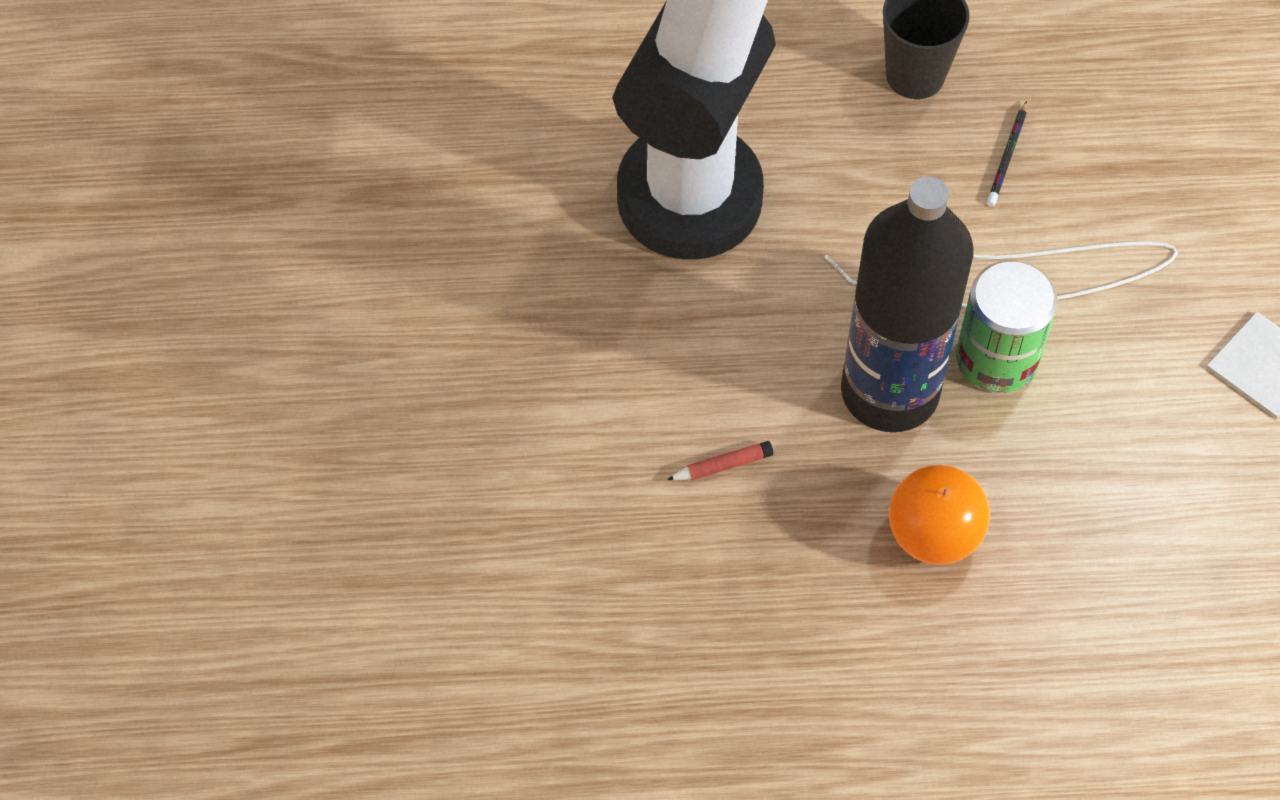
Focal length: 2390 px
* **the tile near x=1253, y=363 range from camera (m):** 2.11
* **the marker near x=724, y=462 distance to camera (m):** 2.06
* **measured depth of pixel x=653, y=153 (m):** 2.10
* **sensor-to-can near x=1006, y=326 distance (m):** 2.01
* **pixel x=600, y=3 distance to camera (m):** 2.31
